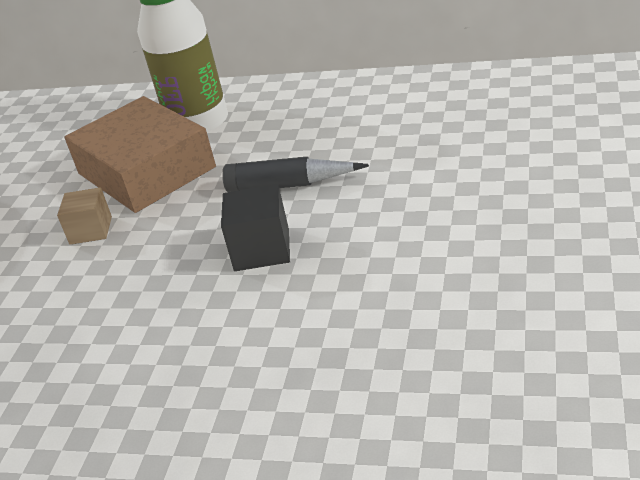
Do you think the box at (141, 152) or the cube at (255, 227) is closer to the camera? cube
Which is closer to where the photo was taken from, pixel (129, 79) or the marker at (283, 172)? marker at (283, 172)
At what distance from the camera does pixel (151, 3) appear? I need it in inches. 23.3
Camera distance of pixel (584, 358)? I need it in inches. 16.4
